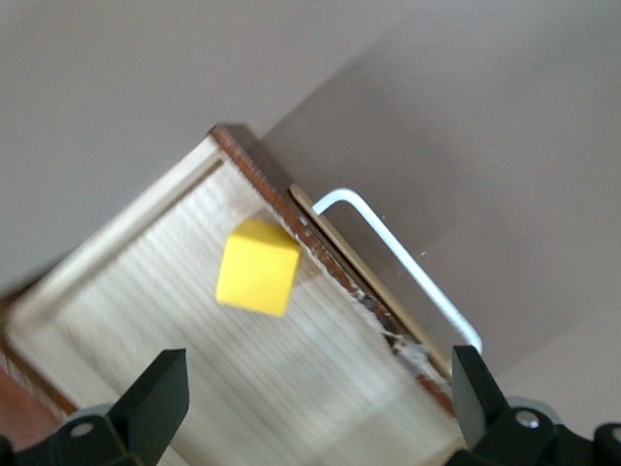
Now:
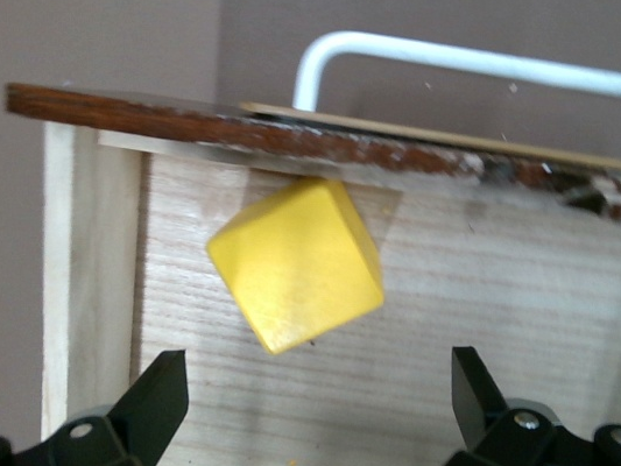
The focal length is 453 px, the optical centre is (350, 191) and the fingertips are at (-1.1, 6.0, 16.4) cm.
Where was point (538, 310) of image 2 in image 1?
[342, 372]
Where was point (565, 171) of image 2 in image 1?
[392, 321]
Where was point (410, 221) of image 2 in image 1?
[318, 286]
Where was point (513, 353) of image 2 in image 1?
[314, 383]
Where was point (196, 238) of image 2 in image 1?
[213, 213]
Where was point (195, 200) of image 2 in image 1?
[229, 195]
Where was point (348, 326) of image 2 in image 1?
[251, 312]
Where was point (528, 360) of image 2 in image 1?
[318, 392]
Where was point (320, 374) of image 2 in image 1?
[216, 323]
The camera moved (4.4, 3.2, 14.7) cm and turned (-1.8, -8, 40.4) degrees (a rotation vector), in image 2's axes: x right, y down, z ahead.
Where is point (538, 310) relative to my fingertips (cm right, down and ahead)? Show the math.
Same point in image 1: (342, 372)
Lens distortion: small
Corrected for the turn = (342, 372) rotated by (1.8, 8, -40.4) degrees = (517, 301)
Shift in x = 517 - 538 = -21 px
Pixels from centre = 517 - 350 = 167 px
Depth = (focal length * move right - pixels from centre * move ahead) / shift = (453 * 4.4 - 167 * 14.7) / (-21) = (1993.2 - 2454.9) / (-21) = -461.7 / (-21) = 22.0 cm
Right of the camera = (x - centre x) * depth / focal length = (538 - 350) * 22.0 / 453 = 9.1 cm
Down from the camera = (y - centre y) * depth / focal length = (310 - 191) * 22.0 / 453 = 5.8 cm
From the fingertips = (right, down, depth) - fingertips = (9.1, 5.8, 22.0) - (-1.1, 6.0, 16.4) = (10.2, -0.2, 5.6) cm
Between the fingers? no
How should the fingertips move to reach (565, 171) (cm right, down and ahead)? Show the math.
Same point in image 1: (392, 321)
Lens distortion: small
Corrected for the turn = (392, 321) rotated by (1.8, 8, -40.4) degrees = (524, 230)
Shift in y = 230 - 171 = 59 px
Pixels from centre = 230 - 191 = 39 px
Depth = (focal length * move down - pixels from centre * move ahead) / shift = (453 * 3.2 - 39 * 14.7) / 59 = (1449.6 - 573.3) / 59 = 876.3 / 59 = 14.9 cm
Right of the camera = (x - centre x) * depth / focal length = (565 - 350) * 14.9 / 453 = 7.1 cm
Down from the camera = (y - centre y) * depth / focal length = (171 - 191) * 14.9 / 453 = -0.7 cm
From the fingertips = (right, down, depth) - fingertips = (7.1, -0.7, 14.9) - (-1.1, 6.0, 16.4) = (8.2, -6.7, -1.5) cm
Between the fingers? no
